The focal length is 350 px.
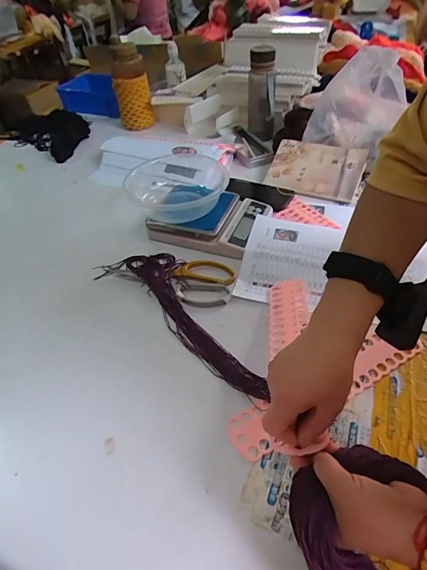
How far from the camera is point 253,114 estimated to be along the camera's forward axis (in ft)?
3.164

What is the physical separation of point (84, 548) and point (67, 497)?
53mm

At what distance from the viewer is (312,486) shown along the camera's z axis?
30.1cm

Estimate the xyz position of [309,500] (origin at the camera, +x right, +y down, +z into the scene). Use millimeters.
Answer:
(80, 178, 288)

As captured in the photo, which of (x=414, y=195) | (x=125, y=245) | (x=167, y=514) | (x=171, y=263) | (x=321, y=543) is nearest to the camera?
(x=321, y=543)

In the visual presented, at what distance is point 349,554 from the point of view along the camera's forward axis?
0.279m

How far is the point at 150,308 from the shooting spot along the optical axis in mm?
577

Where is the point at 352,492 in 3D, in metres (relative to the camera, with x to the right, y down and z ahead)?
(0.110, 0.163, 0.274)

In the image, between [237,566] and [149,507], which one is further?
[149,507]

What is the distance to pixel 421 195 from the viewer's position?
1.050 feet

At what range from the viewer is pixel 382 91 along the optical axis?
0.793m

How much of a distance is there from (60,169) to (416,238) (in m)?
0.975

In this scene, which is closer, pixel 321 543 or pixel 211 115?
pixel 321 543

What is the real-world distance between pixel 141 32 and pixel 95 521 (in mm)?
1655

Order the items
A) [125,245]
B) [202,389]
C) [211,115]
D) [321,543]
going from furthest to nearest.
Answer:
[211,115] > [125,245] > [202,389] > [321,543]

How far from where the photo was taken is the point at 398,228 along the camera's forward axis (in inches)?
12.98

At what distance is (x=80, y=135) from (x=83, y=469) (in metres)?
1.090

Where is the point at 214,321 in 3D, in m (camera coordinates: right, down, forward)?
(0.001, 0.057, 0.545)

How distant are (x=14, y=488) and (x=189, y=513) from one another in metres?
0.201

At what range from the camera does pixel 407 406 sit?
421mm

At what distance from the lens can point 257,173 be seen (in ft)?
2.957

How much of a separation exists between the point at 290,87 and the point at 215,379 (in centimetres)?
83.2

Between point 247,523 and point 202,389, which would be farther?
point 202,389
